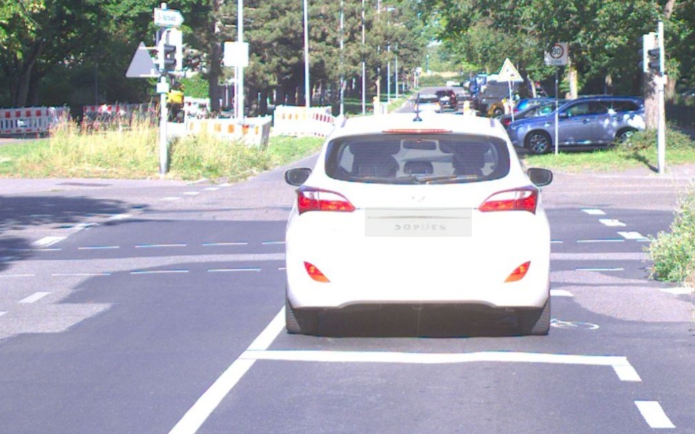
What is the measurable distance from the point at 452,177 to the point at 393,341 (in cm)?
135

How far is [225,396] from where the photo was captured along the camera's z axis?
1274 cm

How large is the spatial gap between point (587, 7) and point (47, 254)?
113 feet

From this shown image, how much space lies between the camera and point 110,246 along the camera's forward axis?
86.2ft

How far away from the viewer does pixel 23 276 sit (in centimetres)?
2221

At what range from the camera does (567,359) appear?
581 inches

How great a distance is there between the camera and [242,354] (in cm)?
1492

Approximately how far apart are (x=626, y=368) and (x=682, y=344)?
1430 mm

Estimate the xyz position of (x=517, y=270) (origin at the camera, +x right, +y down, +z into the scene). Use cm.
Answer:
(107, 33, 1493)

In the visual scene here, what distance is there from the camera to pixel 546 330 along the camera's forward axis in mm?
15533

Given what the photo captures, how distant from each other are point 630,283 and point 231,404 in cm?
882

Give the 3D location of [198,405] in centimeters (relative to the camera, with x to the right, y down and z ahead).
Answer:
(-78, 97, 1247)

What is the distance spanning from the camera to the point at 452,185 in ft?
49.1

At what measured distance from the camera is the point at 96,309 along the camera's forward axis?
18.7 m

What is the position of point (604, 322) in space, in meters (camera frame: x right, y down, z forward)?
(1.86, 0.76, 17.22)

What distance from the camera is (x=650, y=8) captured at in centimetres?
5659

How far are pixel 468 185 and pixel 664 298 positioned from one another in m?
4.44
